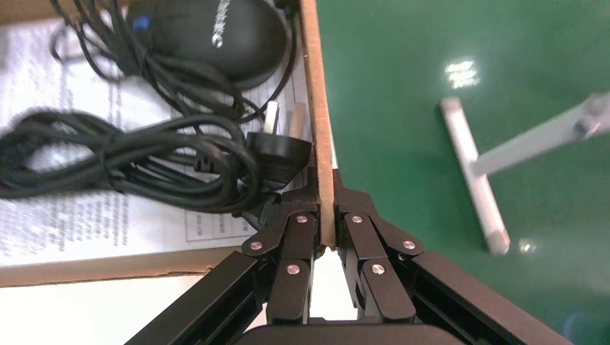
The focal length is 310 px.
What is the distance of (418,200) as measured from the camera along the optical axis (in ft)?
1.061

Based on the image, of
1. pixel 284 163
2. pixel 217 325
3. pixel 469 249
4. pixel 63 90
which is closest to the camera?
pixel 217 325

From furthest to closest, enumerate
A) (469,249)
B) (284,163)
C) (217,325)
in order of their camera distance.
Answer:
1. (469,249)
2. (284,163)
3. (217,325)

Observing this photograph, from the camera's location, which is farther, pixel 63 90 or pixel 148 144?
pixel 63 90

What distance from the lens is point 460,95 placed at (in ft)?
1.134

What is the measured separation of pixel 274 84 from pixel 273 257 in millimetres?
139

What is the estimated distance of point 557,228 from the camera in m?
0.322

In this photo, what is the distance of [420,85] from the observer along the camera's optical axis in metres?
0.345

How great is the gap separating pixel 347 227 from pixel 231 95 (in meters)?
0.119

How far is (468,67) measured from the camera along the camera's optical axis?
0.352m

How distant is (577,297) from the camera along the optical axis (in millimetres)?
310

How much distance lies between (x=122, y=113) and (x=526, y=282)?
1.279 feet

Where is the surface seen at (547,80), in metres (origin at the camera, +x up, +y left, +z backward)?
(0.109, -0.273, -0.354)

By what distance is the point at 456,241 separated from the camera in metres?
0.317

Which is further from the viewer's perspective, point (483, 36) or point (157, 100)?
point (483, 36)

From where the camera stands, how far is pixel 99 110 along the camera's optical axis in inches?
8.38

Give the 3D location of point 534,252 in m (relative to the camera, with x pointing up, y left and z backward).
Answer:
(-0.078, -0.232, -0.317)

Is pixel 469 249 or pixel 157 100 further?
pixel 469 249

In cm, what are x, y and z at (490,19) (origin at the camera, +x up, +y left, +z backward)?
(18.5, -21.5, -36.5)

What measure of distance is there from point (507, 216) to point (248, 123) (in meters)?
0.283

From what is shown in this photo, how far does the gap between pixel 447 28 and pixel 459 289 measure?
36.3 centimetres

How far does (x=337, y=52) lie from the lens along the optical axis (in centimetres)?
34.5

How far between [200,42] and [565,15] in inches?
16.94
